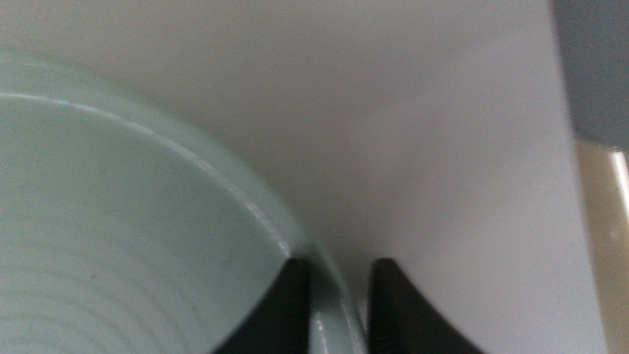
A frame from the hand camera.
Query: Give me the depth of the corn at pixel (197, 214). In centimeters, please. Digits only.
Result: not in the image
